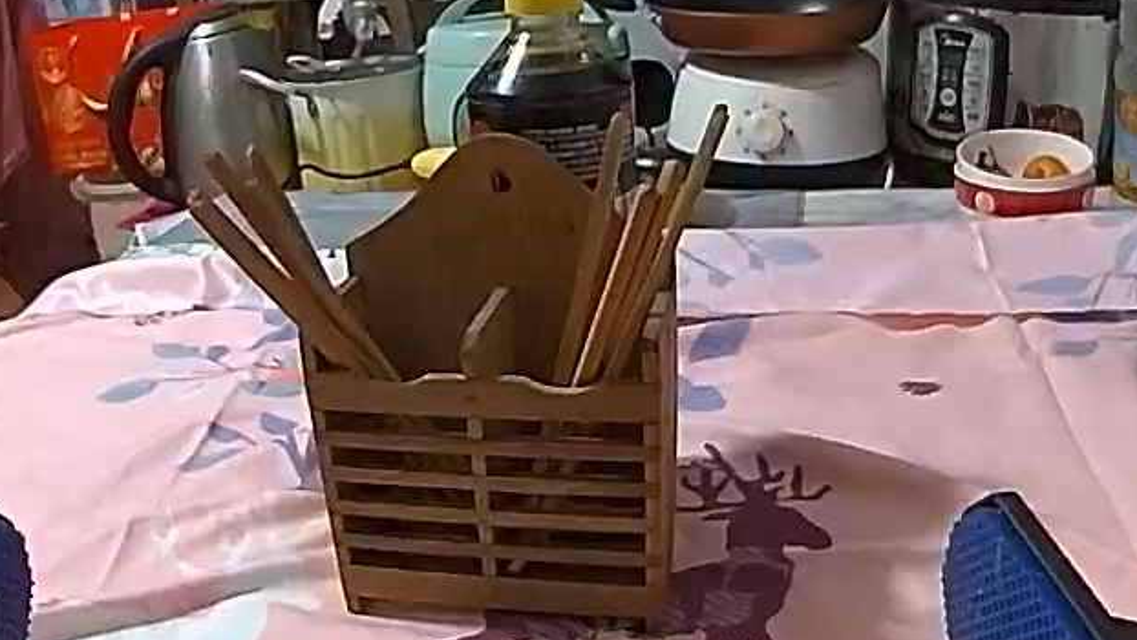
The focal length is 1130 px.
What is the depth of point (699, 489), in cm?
54.8
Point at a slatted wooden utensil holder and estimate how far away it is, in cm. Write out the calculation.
Pixel: (470, 487)
Opposite edges: (485, 613), (494, 137)
Size in the image = √((494 − 485)² + (613 − 137)²) = 476 px
Actual size ≈ 20.5 cm
Depth = focal length × actual size ÷ size in the image = 1130 × 20.5 ÷ 476 = 48.7 cm
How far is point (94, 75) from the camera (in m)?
2.29
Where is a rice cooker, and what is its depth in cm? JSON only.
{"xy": [998, 15], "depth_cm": 99.9}
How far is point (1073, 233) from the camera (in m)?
0.77
